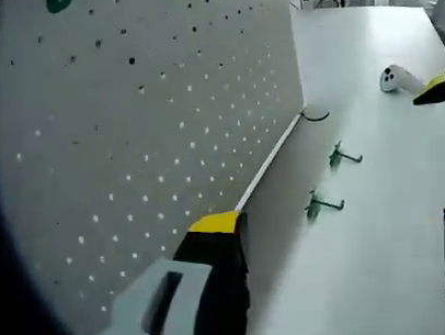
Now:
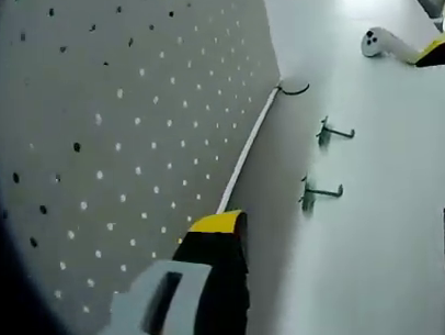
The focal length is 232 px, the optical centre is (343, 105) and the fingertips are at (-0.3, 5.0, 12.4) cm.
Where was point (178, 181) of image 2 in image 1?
[194, 193]
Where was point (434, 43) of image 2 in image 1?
[431, 83]
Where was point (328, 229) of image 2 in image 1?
[330, 236]
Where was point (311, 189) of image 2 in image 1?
[317, 200]
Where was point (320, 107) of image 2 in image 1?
[336, 131]
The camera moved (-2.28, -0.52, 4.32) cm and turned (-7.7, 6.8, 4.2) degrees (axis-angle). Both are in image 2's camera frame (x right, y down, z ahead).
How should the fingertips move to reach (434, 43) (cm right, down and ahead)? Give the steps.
In image 1: (431, 83)
Lens distortion: large, but it has little effect on this depth
With the camera's turn undone = (431, 83) rotated by (7.7, -6.8, -4.2) degrees = (399, 47)
Parallax in x = 399 - 434 = -35 px
Pixels from centre = 399 - 343 = 56 px
Depth = (focal length × move right - pixels from centre × move ahead) / parallax = (232 × (-2.28) - 56 × 4.32) / (-35) = (-528.96 - 241.92) / (-35) = -770.88 / (-35) = 22.0 cm
Right of the camera ≈ 9.3 cm
Down from the camera ≈ -6.3 cm
Offset = (right, down, depth) - fingertips = (9.3, -6.3, 22.0) - (-0.3, 5.0, 12.4) = (9.6, -11.3, 9.6) cm
Would closing now pinch that exact spot? no
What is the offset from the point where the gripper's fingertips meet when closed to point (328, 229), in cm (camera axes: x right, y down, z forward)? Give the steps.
In image 1: (330, 236)
Lens distortion: too large to triangulate
Estimated depth ≈ 21.1 cm
Right of the camera ≈ -1.6 cm
Down from the camera ≈ 12.5 cm
Offset = (right, down, depth) - fingertips = (-1.6, 12.5, 21.1) - (-0.3, 5.0, 12.4) = (-1.3, 7.5, 8.7) cm
Would closing now pinch that exact spot? no
